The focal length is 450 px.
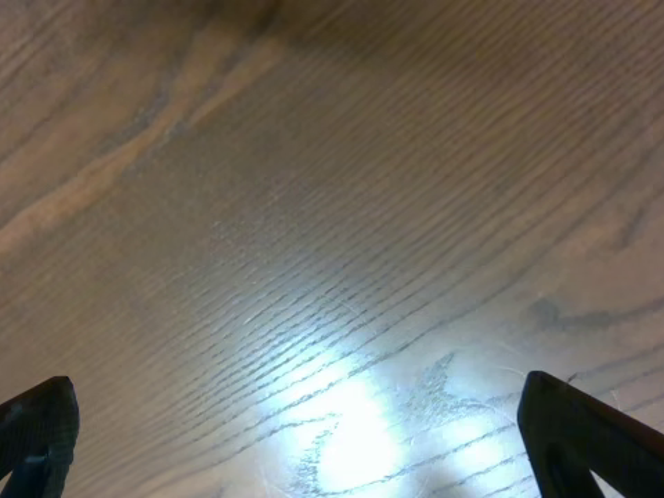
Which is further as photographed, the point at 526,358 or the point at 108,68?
the point at 526,358

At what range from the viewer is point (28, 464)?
8.0 centimetres

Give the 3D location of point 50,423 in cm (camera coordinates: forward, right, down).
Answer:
(8.4, -5.6, 3.5)

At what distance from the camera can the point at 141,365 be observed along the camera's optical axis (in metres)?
0.255

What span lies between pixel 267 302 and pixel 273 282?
0.038 ft

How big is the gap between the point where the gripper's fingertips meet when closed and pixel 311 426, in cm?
18.4

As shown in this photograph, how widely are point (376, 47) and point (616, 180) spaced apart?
0.139 m

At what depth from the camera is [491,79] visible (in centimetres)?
22.7

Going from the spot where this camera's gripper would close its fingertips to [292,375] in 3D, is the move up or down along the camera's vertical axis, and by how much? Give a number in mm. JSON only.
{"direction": "down", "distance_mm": 38}

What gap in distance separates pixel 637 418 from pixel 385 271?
0.546 feet

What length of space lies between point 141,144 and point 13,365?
157 millimetres

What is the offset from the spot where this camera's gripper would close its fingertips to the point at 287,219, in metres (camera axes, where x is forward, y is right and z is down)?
(0.145, -0.016, -0.050)

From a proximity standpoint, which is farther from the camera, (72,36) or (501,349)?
(501,349)

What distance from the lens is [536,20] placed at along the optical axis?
0.222 metres

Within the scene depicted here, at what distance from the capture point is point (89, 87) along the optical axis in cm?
22.3

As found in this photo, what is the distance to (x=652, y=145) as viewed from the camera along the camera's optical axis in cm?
23.5

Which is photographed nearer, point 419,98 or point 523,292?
point 419,98

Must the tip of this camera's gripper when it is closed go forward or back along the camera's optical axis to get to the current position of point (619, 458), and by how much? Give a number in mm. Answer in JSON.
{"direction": "back", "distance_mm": 26}

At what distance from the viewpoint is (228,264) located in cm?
24.3

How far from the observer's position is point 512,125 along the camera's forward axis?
0.761 ft

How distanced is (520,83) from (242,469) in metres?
0.265

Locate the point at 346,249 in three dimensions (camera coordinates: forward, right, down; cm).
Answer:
(24.3, 0.7, 0.0)

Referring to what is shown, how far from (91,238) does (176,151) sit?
2.73 inches

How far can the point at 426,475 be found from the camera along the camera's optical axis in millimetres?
272

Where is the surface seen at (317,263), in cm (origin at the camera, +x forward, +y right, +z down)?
(24.4, -0.8, 0.8)
